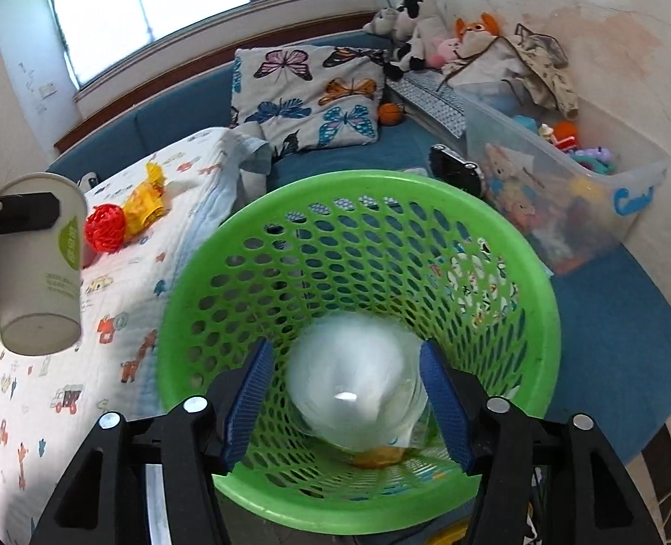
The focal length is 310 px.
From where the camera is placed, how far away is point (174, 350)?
0.627 ft

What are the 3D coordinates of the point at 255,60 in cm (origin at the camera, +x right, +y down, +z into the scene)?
(-30.7, -78.7, 93.4)

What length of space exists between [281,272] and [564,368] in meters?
0.443

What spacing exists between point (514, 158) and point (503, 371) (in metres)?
0.457

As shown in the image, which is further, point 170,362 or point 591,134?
point 591,134

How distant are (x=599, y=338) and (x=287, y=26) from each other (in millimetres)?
1848

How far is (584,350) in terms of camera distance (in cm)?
37.6

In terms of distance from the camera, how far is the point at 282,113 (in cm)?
99.6

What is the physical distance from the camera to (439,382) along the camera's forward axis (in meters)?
0.091

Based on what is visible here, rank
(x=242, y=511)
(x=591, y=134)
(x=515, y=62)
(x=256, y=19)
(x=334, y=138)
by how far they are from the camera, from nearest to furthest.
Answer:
(x=242, y=511) → (x=591, y=134) → (x=515, y=62) → (x=334, y=138) → (x=256, y=19)

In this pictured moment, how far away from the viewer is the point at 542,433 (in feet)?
0.203

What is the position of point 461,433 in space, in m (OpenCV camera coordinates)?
(0.033, 0.043, 0.069)

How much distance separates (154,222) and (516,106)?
78.2cm

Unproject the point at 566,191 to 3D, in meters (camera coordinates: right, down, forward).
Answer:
(0.364, -0.126, 0.376)

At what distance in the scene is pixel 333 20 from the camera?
1.144 meters

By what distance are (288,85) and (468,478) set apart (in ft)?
3.860

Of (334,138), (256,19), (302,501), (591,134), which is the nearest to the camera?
(302,501)

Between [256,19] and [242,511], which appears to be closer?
[242,511]

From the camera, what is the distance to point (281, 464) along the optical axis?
0.611 ft

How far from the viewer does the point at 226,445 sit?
2.56 inches

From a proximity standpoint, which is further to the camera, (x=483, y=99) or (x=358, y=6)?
(x=358, y=6)

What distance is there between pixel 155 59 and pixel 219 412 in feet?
7.024

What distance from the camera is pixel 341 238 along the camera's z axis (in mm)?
309
